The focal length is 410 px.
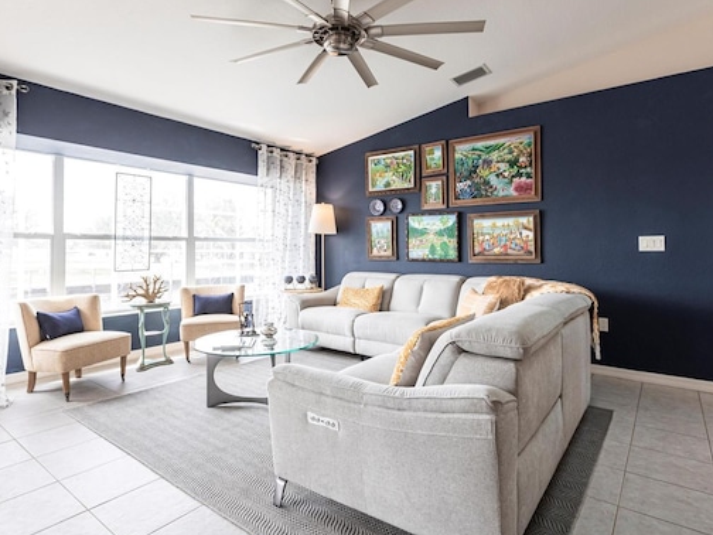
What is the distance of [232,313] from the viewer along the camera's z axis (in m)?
4.72

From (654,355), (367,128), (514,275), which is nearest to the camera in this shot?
(654,355)

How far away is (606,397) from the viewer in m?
3.30

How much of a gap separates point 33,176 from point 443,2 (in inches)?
157

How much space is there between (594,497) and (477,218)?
310 cm

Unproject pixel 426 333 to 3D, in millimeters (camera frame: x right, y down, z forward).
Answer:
(307, 290, 1819)

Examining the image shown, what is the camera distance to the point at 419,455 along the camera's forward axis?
1.37 m

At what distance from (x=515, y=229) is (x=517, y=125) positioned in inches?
42.9

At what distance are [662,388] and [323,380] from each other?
333 centimetres

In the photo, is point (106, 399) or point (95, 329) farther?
point (95, 329)

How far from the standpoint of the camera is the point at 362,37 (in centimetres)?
233

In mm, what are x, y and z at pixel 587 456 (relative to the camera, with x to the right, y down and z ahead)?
(1287, 1052, 2327)

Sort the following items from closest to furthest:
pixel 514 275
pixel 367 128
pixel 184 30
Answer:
pixel 184 30, pixel 514 275, pixel 367 128

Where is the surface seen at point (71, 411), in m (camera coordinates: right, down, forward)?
(-2.09, 1.05, 2.96)

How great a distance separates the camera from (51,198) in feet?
13.1

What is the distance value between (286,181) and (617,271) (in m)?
3.99

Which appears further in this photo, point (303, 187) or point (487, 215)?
point (303, 187)

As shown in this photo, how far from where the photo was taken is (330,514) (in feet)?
5.89

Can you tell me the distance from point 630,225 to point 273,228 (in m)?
3.93

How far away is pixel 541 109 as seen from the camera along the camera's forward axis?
4.18 metres

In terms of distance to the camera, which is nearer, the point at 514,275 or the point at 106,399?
the point at 106,399

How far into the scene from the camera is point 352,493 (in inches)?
62.4

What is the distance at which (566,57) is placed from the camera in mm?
3864
